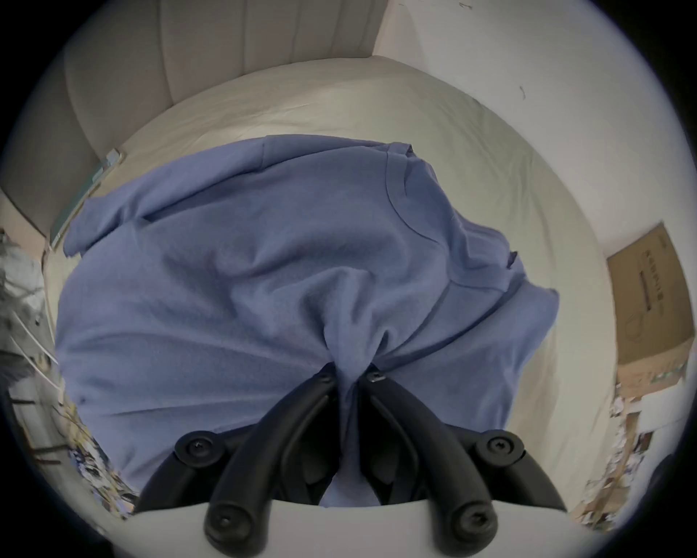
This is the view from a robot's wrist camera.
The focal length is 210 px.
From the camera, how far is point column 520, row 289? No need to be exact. roughly 6 in
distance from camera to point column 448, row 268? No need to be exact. roughly 6 in
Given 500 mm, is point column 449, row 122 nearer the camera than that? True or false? true
